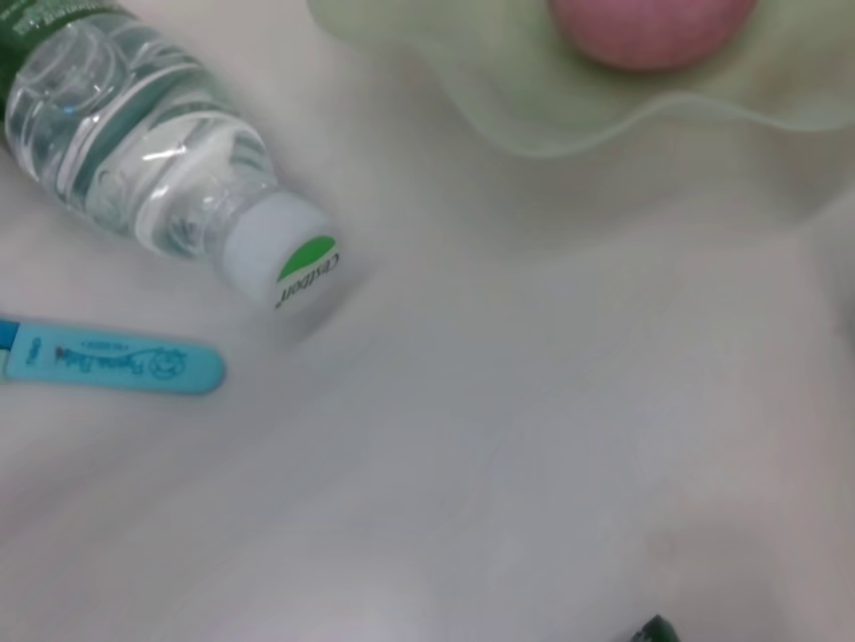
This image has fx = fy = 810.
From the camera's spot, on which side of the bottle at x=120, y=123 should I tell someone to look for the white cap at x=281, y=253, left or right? right
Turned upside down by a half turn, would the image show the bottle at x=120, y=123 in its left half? no
